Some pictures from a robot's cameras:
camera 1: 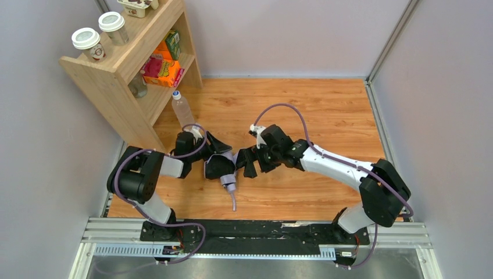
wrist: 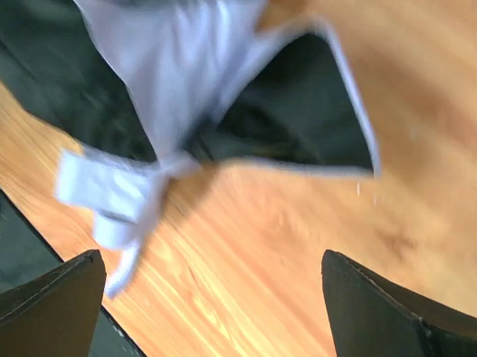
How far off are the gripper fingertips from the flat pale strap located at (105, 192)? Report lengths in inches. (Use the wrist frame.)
5.2 inches from the fingertips.
